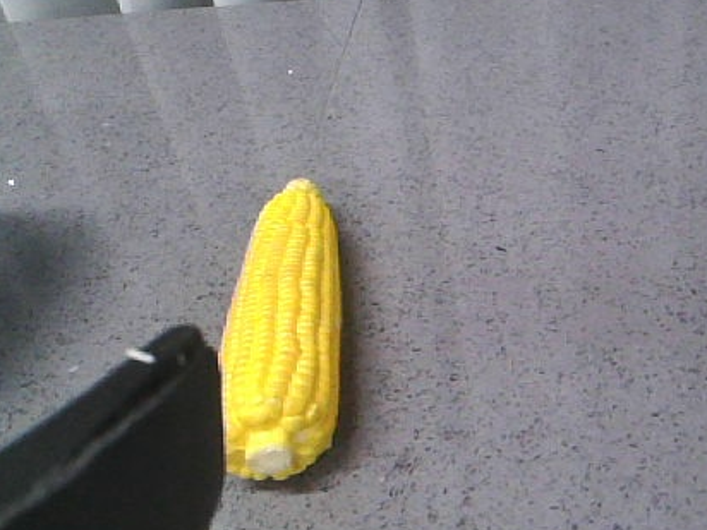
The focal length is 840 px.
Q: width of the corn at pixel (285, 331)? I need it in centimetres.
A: 4.8 centimetres
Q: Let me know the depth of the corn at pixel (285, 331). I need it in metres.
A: 0.343 metres
